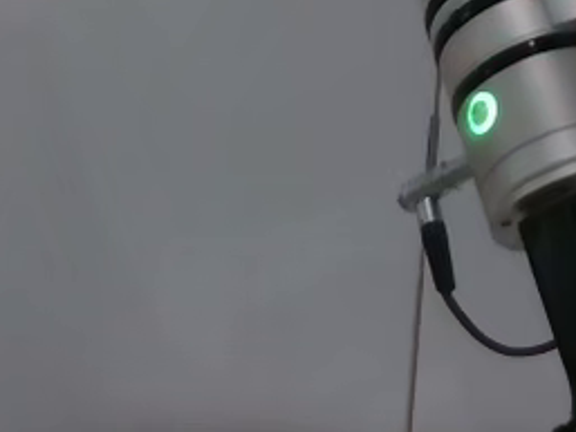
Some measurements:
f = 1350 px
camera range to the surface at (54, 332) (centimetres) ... 77.6
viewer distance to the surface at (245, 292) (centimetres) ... 77.1
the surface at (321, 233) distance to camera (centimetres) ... 76.4
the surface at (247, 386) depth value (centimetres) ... 78.3
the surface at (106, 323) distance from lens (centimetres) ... 77.5
